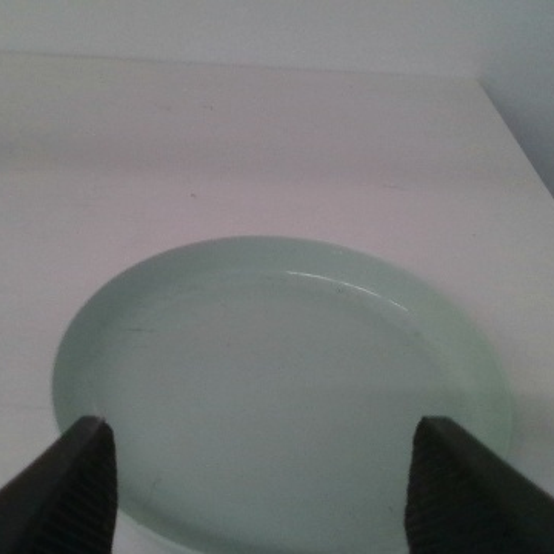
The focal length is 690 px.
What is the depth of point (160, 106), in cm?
53.4
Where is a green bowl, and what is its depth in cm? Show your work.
Pixel: (276, 370)
Endpoints: (53, 395), (508, 395)
Size in the image = 508 - 53 = 455 px
Actual size ≈ 18.8 cm
Distance = focal length * actual size / size in the image = 690 * 18.8 / 455 = 28.5 cm
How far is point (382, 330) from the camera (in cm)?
34.0
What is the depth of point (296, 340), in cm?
33.1
